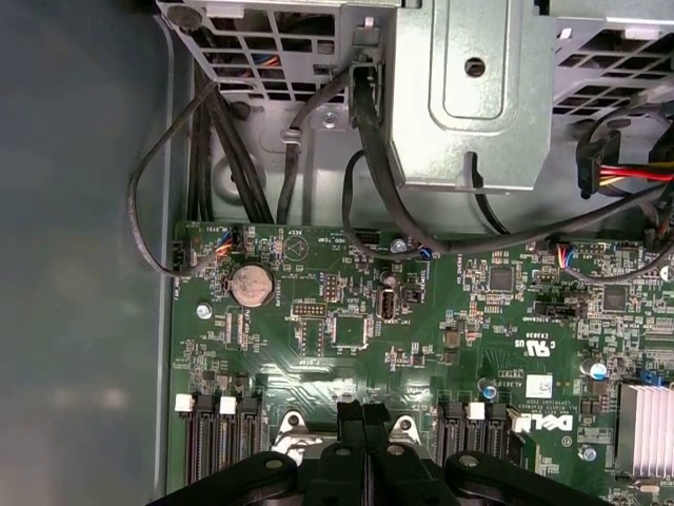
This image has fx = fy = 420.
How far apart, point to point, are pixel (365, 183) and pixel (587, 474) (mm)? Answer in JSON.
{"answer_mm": 186}
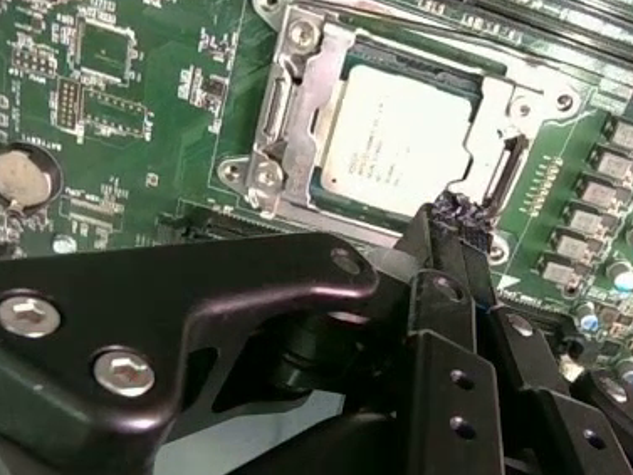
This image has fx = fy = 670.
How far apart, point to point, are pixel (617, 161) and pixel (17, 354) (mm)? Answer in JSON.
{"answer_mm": 184}
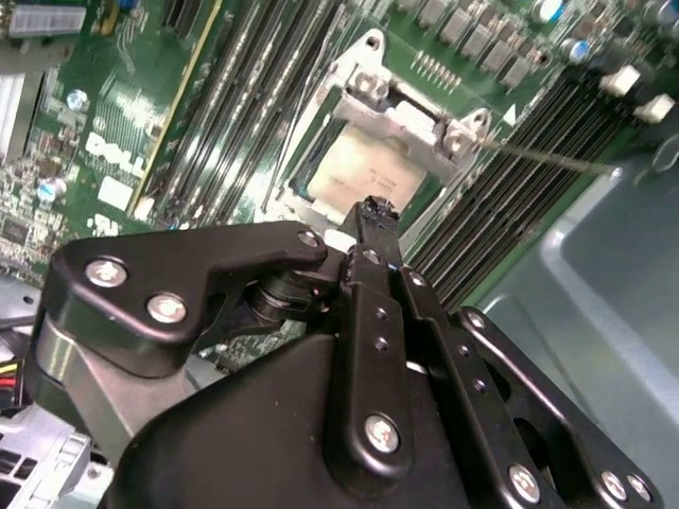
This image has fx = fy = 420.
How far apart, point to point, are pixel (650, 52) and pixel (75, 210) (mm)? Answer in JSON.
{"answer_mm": 260}
